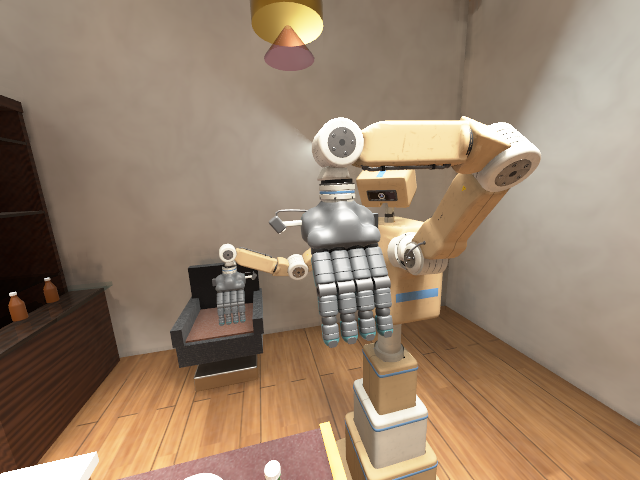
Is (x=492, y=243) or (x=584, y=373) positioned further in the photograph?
(x=492, y=243)

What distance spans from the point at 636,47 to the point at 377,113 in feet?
5.82

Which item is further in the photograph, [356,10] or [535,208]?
[356,10]

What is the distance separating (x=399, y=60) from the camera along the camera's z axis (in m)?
2.65

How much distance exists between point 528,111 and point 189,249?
3388 millimetres

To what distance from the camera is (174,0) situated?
2.11 meters

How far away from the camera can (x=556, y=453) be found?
1535mm

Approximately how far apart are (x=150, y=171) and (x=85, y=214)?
683 mm

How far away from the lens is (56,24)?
1.97 metres

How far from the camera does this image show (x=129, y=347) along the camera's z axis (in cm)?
257.2

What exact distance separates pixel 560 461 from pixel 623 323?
3.332 ft

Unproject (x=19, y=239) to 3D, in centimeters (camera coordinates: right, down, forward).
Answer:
(-255.6, -0.4, 213.5)

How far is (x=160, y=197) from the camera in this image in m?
2.37

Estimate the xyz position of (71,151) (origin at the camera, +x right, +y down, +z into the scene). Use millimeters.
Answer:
(-2128, -758, 2149)

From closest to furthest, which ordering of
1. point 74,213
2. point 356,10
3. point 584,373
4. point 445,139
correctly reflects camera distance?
1. point 445,139
2. point 584,373
3. point 74,213
4. point 356,10

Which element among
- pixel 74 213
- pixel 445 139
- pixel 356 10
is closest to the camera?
pixel 445 139

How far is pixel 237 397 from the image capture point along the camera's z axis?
202.8cm

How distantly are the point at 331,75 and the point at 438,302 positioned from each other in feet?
8.17

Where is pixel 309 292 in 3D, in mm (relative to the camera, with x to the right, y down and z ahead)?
(-122, 611, 2921)

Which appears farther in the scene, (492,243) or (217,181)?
(492,243)

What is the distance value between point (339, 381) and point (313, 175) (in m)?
1.98

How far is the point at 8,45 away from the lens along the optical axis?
1.93 meters

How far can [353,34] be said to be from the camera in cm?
249.1
